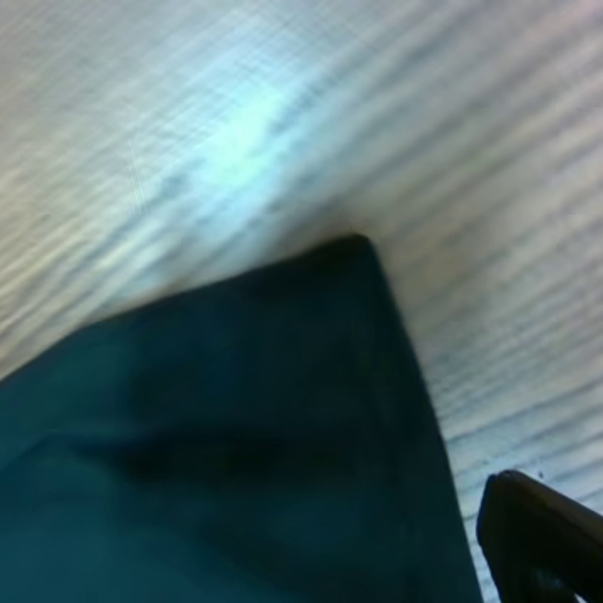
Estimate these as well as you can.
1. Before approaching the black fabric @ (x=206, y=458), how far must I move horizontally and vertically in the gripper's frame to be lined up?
0.9cm to the left and 6.2cm down
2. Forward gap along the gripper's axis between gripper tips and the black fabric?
8.2cm
